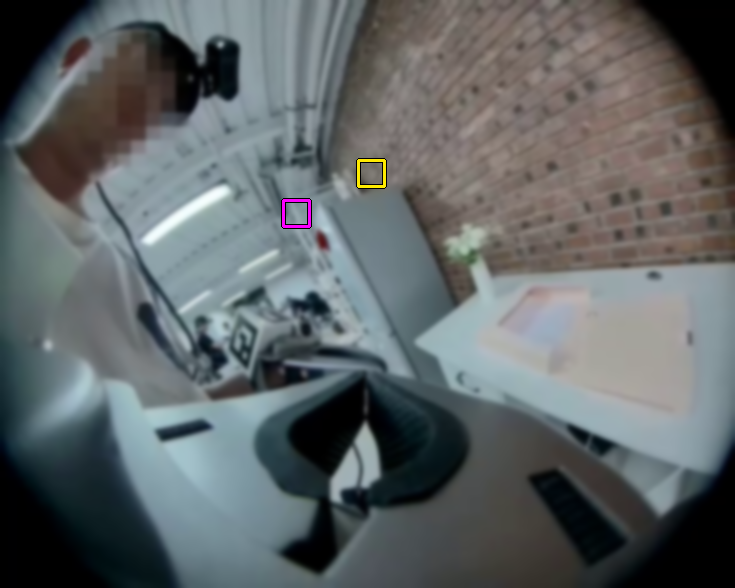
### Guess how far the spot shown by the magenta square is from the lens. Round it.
approx. 1.44 meters

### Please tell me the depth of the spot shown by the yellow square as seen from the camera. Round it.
approx. 1.36 meters

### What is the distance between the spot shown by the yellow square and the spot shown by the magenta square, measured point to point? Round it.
approx. 0.76 meters

